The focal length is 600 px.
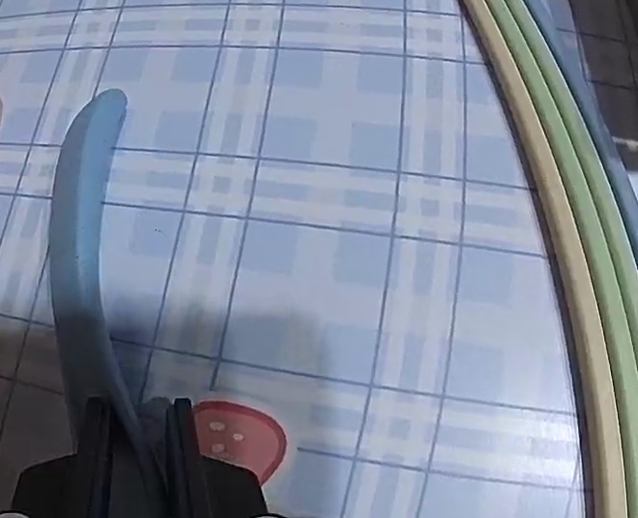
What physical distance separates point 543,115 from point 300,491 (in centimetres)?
10.4

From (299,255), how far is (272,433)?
0.133 ft

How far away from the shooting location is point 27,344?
13.6 centimetres

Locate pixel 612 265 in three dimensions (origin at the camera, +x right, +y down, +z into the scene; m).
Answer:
(0.069, 0.001, 0.126)

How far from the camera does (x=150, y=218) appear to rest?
5.65 inches

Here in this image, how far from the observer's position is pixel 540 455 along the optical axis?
0.121 m

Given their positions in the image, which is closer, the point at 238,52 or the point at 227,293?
the point at 227,293

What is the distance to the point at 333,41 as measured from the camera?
155mm

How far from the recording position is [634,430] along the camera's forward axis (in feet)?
0.375

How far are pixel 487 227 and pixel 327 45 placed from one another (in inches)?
2.51

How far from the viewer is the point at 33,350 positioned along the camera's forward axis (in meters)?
0.135

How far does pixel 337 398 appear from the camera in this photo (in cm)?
12.8

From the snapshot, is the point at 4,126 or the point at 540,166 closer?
the point at 540,166

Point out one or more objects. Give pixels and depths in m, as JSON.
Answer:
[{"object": "counter", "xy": [332, 103], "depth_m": 0.149}, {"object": "blue spoon", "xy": [85, 238], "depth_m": 0.137}]

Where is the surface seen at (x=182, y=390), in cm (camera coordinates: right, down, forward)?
(-3.0, 3.0, 13.0)

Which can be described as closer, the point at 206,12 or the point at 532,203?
the point at 532,203

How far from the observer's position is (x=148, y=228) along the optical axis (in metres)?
0.143

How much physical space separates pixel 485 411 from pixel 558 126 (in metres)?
0.069
